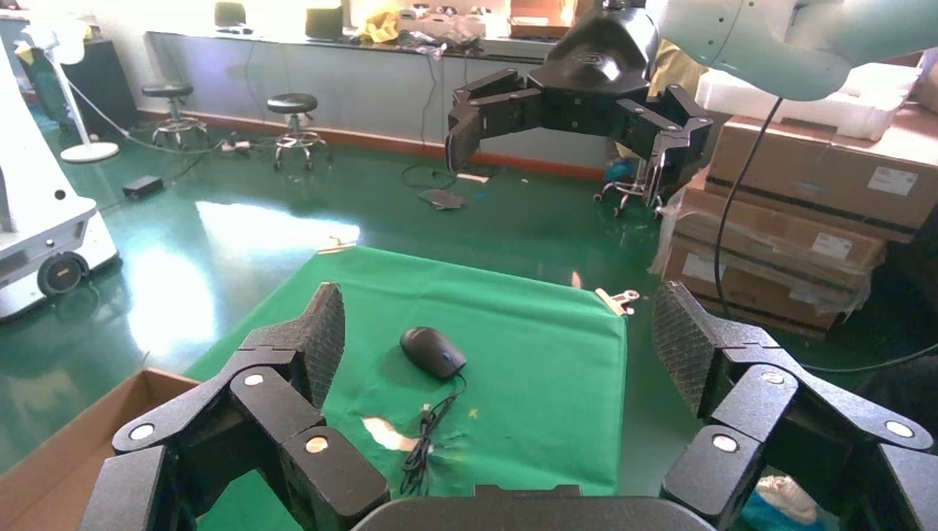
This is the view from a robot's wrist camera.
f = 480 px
Query: distance camera the small black oval mouse at pixel 433,351
I need it in meters. Number only.
Result: 0.691
Query: What's the physical length of the small black oval mouse at pixel 433,351 (meters)? Number only.
Result: 0.096
Query: narrower than 0.03 metres, the small black oval mouse at pixel 433,351? (yes/no)
Result: No
